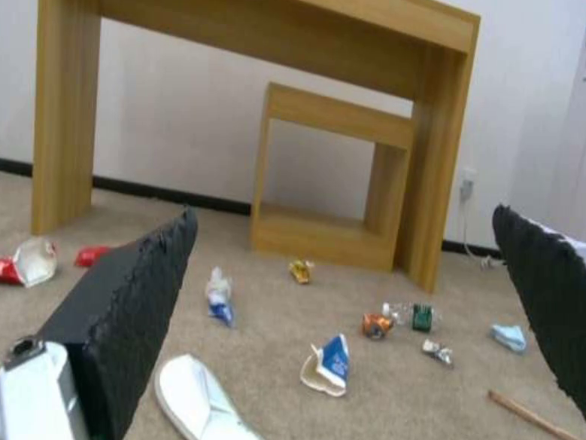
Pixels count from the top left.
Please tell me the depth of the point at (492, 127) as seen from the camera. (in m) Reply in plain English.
Measured from the camera, the point at (492, 127) is 1.951 m away.
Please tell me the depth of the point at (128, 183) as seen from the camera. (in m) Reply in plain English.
Measured from the camera, the point at (128, 183) is 1.741 m away.
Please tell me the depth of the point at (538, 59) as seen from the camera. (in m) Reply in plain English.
Measured from the camera, the point at (538, 59) is 1.920 m away.
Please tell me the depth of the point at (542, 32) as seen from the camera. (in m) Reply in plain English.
Measured from the camera, the point at (542, 32) is 1.900 m away.
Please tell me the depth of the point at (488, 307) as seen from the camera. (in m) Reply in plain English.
Measured from the camera, the point at (488, 307) is 1.335 m away.
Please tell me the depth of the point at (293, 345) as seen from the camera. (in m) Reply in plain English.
Measured from the camera, the point at (293, 345) is 0.857 m away.
